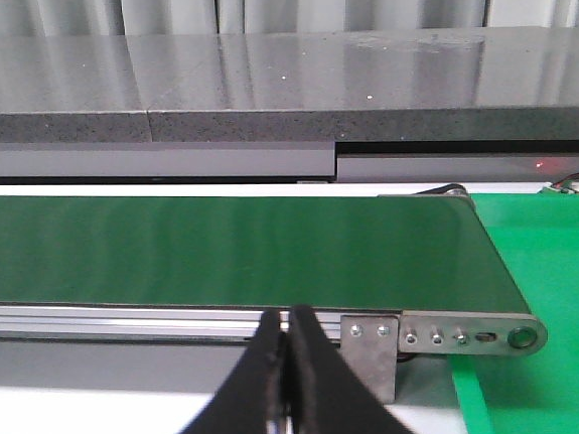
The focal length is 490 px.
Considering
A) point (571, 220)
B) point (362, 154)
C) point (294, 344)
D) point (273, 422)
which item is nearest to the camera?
point (273, 422)

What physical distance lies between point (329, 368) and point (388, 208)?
0.335m

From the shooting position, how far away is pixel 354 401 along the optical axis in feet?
0.248

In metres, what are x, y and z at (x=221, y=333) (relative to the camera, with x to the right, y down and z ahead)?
(-0.043, 0.073, 0.310)

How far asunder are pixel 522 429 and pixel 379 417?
0.281 meters

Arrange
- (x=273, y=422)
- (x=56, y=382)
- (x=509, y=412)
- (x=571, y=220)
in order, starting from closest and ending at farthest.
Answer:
(x=273, y=422) → (x=509, y=412) → (x=56, y=382) → (x=571, y=220)

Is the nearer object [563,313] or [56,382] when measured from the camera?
[56,382]

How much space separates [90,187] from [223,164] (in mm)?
168

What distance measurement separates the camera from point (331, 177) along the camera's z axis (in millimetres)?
634

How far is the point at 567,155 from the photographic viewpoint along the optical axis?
1.962ft

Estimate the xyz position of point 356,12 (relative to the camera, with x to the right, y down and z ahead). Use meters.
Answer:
(0.160, -0.484, 1.178)

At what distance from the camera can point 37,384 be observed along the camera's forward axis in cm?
34.7

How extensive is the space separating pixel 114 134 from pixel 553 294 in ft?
1.617

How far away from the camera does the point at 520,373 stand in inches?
13.41

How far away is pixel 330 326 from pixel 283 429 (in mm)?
232

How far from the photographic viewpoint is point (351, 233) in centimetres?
37.8

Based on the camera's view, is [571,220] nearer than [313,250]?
No

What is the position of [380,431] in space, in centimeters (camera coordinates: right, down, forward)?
(1.2, 2.9, 6.8)

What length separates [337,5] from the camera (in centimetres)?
117.0

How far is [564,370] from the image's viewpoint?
1.120 feet

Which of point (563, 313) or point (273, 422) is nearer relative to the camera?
point (273, 422)

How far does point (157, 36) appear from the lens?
3.628 ft

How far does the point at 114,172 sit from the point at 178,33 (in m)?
0.687
